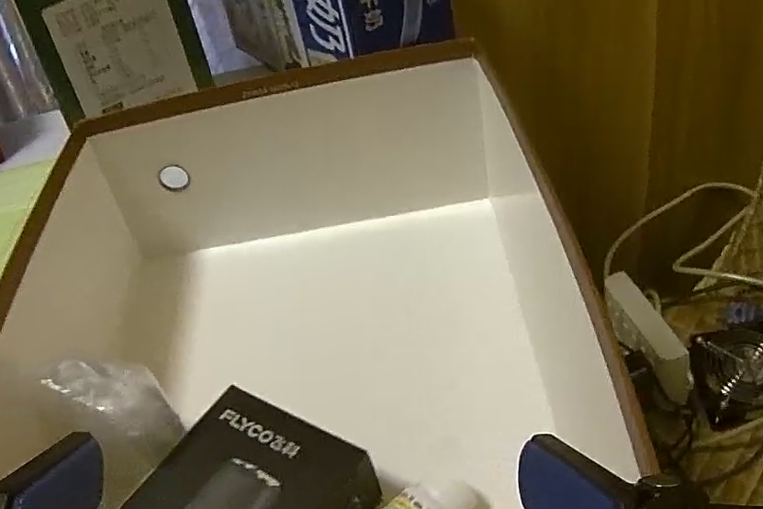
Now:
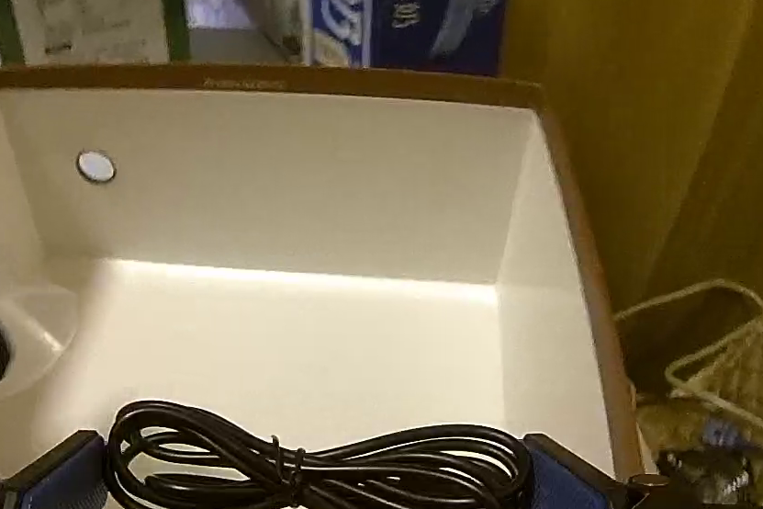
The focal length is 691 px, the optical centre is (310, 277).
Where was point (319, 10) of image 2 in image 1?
[309, 34]
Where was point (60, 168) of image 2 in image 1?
[147, 186]
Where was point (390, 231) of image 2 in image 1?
[400, 175]
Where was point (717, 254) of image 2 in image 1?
[697, 159]
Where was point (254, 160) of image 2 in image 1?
[289, 144]
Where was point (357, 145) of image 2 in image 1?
[359, 115]
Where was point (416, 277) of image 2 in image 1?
[428, 206]
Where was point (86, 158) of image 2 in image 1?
[166, 173]
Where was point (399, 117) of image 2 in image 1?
[383, 87]
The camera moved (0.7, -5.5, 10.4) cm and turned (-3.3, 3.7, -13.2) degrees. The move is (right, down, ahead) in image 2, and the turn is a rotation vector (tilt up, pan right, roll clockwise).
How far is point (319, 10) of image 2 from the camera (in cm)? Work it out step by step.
In image 1: (309, 34)
Lens distortion: too large to triangulate
Depth by eye ≈ 41.2 cm
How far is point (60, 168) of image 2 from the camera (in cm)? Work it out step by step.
In image 1: (147, 186)
Lens distortion: too large to triangulate
Depth by eye ≈ 31.5 cm
